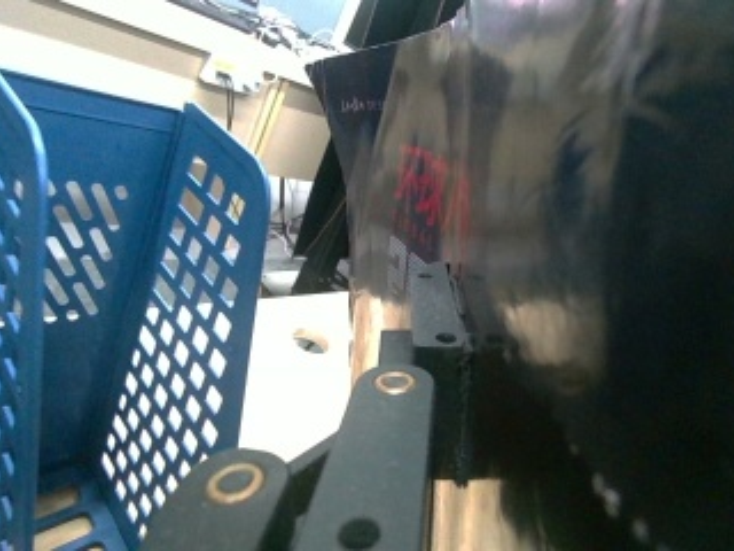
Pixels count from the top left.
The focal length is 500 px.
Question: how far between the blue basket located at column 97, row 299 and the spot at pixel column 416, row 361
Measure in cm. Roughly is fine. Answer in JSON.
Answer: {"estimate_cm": 26}

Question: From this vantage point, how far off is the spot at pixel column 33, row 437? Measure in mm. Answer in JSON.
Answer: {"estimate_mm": 181}

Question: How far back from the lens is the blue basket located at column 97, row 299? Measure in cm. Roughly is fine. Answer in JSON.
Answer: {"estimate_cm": 29}

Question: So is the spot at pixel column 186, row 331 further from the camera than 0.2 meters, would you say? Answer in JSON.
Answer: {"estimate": true}

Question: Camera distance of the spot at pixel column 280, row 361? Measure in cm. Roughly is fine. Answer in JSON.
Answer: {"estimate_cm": 56}

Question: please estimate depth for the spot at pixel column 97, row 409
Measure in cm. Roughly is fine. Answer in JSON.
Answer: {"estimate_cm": 34}

